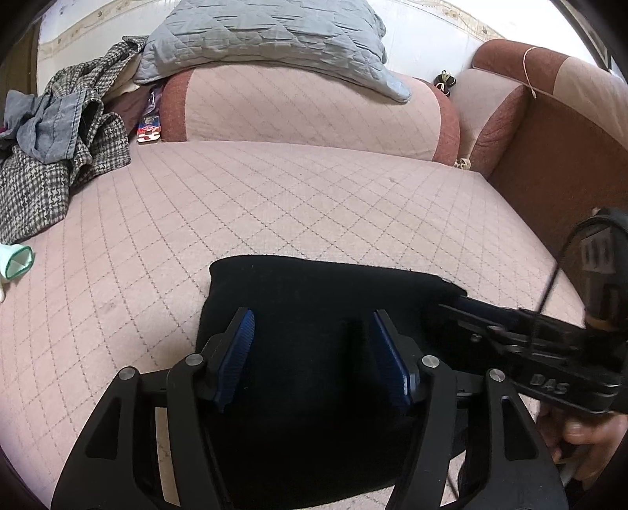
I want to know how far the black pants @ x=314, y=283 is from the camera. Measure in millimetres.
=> 148 mm
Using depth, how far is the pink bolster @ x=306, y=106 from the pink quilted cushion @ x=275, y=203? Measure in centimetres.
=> 30.6 cm
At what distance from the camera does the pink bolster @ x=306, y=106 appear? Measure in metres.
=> 0.447 m
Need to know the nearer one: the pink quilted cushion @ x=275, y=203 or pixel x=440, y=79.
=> The pink quilted cushion @ x=275, y=203
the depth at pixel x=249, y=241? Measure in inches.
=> 9.3 in
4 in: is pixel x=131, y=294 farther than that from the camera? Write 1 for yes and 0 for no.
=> 1
